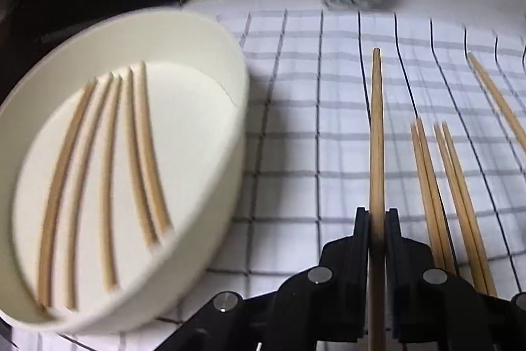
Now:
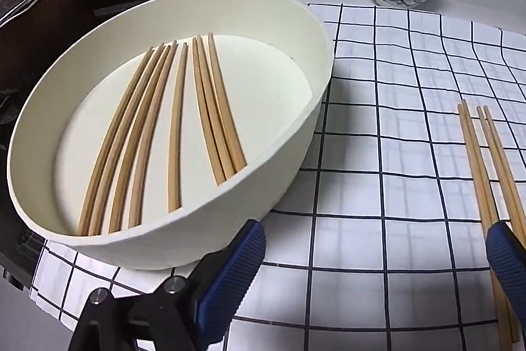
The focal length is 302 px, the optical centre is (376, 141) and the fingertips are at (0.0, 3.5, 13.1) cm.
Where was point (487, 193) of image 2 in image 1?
[442, 234]
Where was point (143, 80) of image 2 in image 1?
[81, 121]
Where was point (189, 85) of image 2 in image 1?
[120, 127]
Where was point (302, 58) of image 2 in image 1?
[230, 88]
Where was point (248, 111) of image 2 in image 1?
[174, 156]
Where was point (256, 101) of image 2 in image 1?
[182, 143]
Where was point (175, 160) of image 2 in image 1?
[106, 222]
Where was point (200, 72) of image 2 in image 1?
[132, 110]
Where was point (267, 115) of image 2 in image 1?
[192, 161]
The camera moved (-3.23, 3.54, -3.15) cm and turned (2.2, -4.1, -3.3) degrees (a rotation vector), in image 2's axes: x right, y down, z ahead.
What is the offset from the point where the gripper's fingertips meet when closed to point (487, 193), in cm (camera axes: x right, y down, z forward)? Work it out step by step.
In image 1: (442, 234)
Lens distortion: small
With the camera's turn undone = (442, 234) rotated by (-2.2, 4.1, 3.3) degrees = (460, 253)
Parallax in y = 253 - 193 = 60 px
Pixels from centre = 253 - 141 = 112 px
Depth = (focal length * move down - pixels from centre * move ahead) / parallax = (302 * 3.54 - 112 * (-3.15)) / 60 = (1069.08 - (-352.8)) / 60 = 1421.88 / 60 = 23.7 cm
Right of the camera ~ 9.2 cm
Down from the camera ~ 4.3 cm
From the fingertips = (right, down, depth) - fingertips = (9.2, 4.3, 23.7) - (0.0, 3.5, 13.1) = (9.2, 0.8, 10.6) cm
Between the fingers? no
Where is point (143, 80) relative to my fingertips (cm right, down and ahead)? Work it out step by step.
In image 1: (81, 121)
Lens distortion: too large to triangulate
Depth ~ 23.0 cm
Right of the camera ~ -23.1 cm
Down from the camera ~ -6.1 cm
From the fingertips = (right, down, depth) - fingertips = (-23.1, -6.1, 23.0) - (0.0, 3.5, 13.1) = (-23.1, -9.6, 9.9) cm
Between the fingers? no
